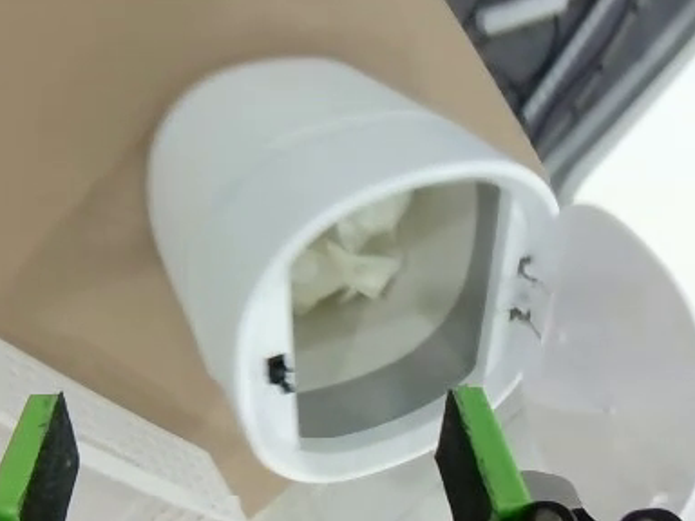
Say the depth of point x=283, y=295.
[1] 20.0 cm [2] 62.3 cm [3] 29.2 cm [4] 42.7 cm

1

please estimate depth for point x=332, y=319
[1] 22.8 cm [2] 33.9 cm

2

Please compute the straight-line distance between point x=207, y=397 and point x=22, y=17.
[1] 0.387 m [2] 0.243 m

2

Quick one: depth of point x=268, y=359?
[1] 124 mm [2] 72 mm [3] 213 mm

3

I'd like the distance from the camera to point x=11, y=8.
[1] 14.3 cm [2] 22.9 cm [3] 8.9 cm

2

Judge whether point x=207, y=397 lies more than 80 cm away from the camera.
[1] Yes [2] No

2

